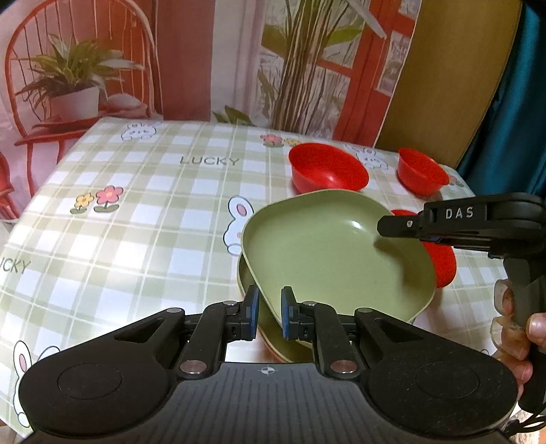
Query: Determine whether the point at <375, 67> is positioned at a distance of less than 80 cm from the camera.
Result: Yep
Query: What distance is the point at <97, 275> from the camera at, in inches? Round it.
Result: About 8 in.
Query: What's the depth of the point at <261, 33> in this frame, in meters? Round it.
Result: The depth is 0.36 m.
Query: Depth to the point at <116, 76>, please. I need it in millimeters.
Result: 378 mm or so.
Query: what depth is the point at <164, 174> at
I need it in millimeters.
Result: I'd estimate 327 mm.
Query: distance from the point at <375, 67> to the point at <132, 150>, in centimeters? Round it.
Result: ~47 cm
